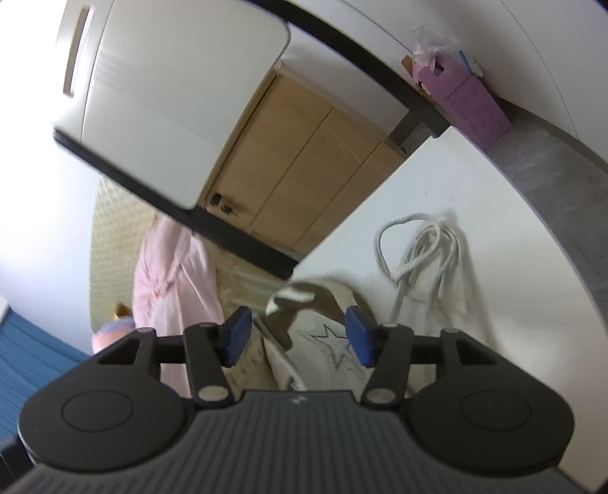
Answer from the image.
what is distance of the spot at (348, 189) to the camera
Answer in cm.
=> 72.5 cm.
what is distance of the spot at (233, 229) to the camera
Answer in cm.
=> 44.5 cm.
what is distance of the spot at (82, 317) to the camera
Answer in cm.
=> 189.1 cm.
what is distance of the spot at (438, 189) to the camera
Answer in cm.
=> 23.7 cm.
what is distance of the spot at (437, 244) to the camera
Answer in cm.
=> 19.9 cm.
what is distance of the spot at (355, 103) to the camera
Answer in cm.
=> 100.3 cm.
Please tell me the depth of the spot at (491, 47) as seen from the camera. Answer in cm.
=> 34.4 cm.
